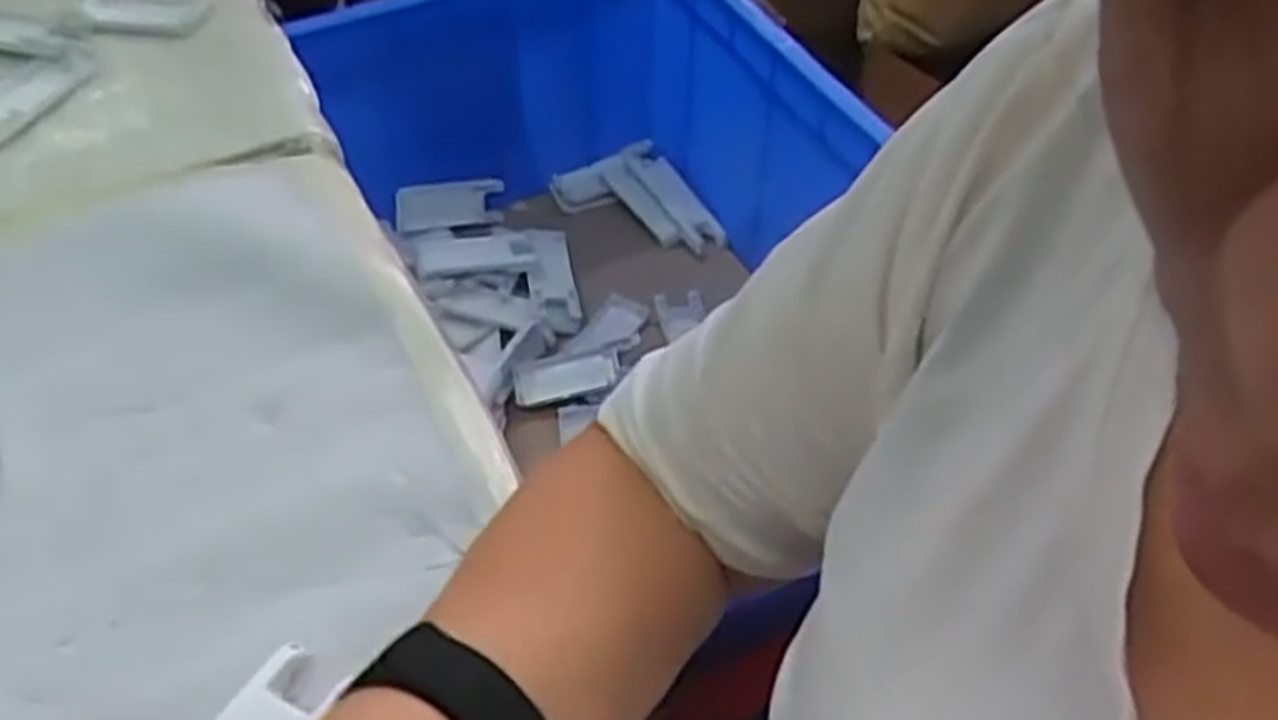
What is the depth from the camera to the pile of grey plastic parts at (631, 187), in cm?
103.6
